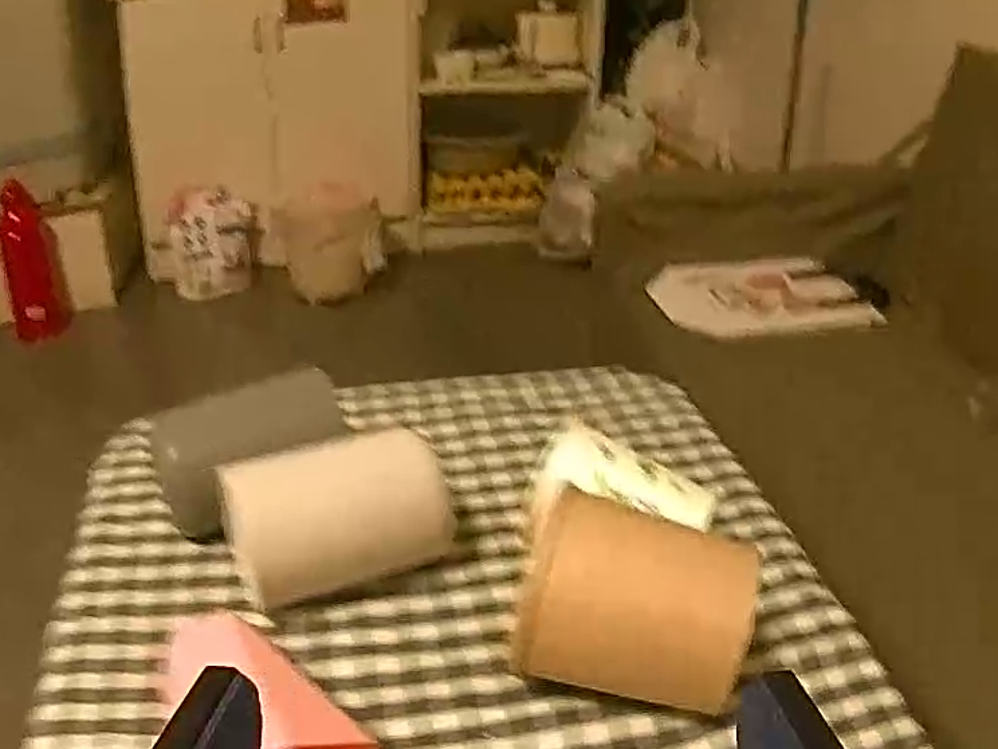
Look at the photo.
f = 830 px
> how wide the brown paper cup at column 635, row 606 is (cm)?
Best guess: 8.7 cm.
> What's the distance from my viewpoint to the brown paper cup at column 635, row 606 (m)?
That's 0.302 m.
